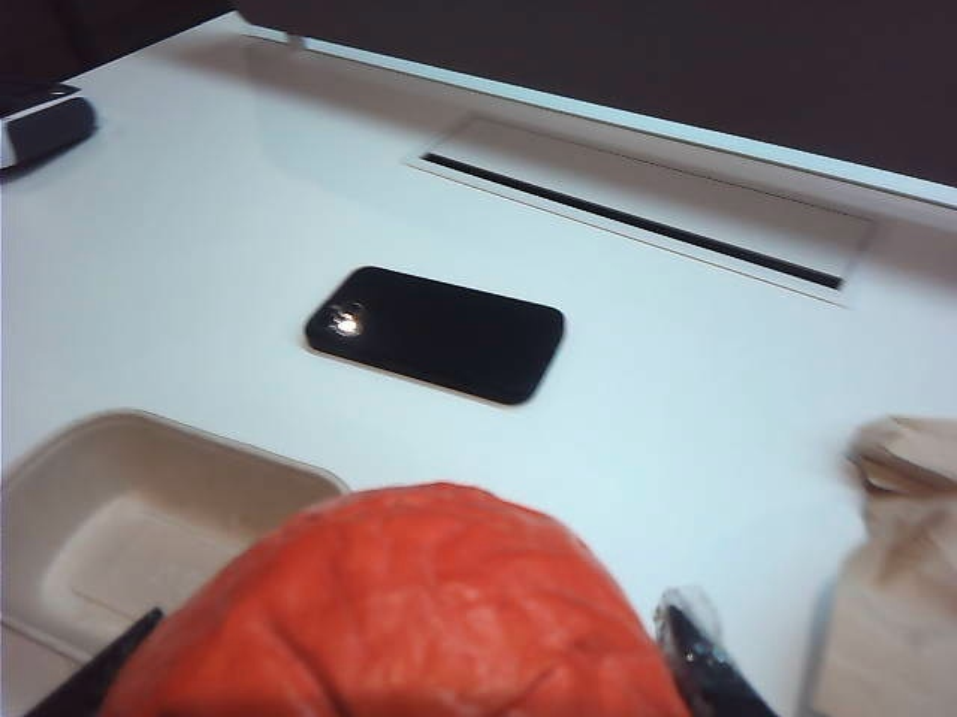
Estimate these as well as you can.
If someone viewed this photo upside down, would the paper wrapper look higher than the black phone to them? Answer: Yes.
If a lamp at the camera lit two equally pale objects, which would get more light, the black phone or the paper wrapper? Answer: The paper wrapper.
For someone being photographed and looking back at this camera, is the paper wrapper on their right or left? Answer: Left.
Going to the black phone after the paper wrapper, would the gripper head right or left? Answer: Left.
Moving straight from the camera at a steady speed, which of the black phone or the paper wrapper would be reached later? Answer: The black phone.
